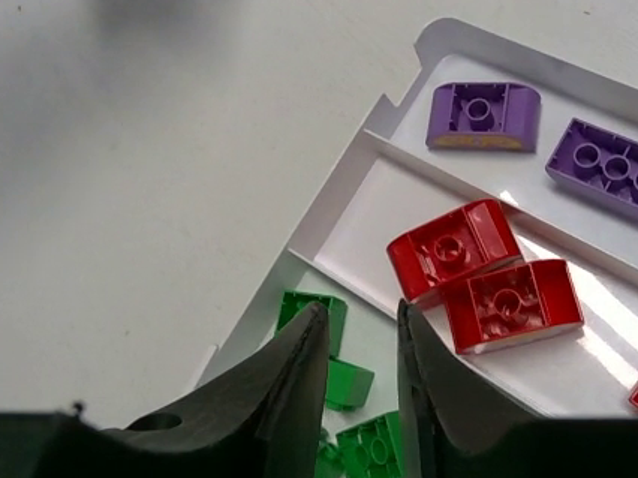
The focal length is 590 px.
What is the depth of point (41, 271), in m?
0.43
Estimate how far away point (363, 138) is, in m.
0.34
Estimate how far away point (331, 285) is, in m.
0.35
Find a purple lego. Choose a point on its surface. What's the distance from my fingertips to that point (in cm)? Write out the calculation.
Where the fingertips would meet: pixel (361, 317), depth ≈ 14.9 cm
Purple lego: pixel (484, 116), depth ≈ 32.3 cm
Forward = object depth − fingertip depth = 32.3 − 14.9 = 17.4 cm
Right of the fingertips ≈ 6.0 cm
Down from the fingertips ≈ -9.1 cm
Total distance = √(forward² + right² + down²) = √(17.4² + 6.0² + (-9.1)²) = 20.5 cm
